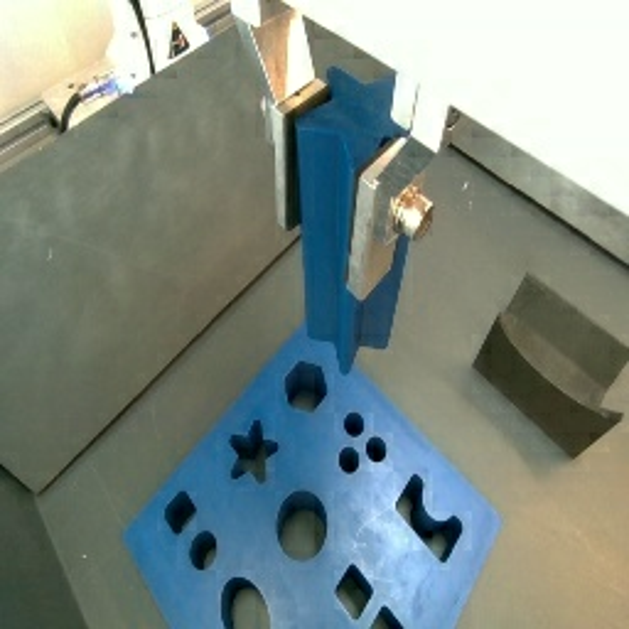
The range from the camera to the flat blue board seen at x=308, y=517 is 36.6 cm.
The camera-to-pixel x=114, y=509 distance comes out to 38.1 cm.
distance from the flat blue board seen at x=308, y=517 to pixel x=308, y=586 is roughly 6.4 cm
